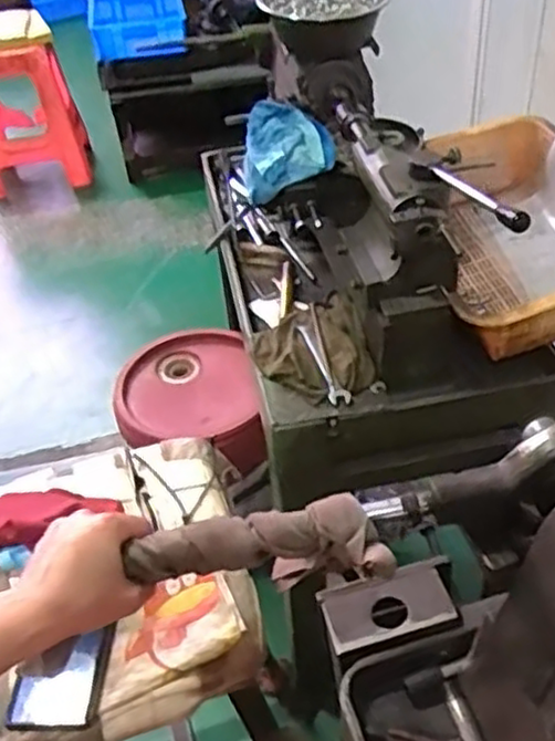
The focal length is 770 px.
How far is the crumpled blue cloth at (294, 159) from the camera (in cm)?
96.5
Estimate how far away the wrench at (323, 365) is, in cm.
91.1
